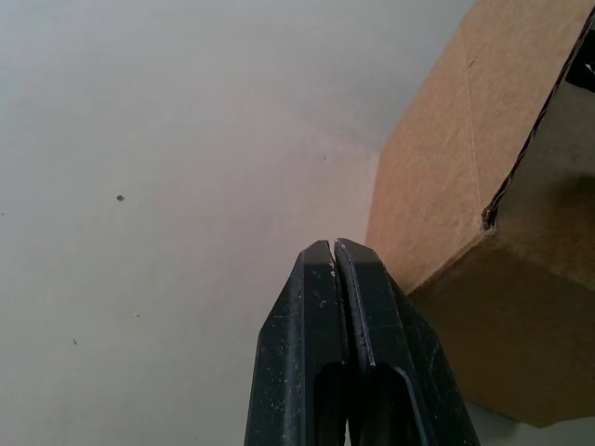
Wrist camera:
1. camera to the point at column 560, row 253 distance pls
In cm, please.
6.5
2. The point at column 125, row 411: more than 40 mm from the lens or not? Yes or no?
Yes
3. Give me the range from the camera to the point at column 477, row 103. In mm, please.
88
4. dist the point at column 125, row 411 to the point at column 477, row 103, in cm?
11.0
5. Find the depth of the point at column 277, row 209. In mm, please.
124
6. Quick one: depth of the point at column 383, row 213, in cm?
12.4
